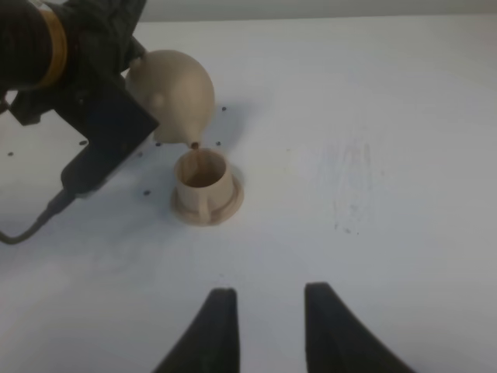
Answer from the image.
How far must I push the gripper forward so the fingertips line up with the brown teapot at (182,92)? The brown teapot at (182,92) is 10.0 inches ahead.
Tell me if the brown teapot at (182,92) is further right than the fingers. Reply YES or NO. NO
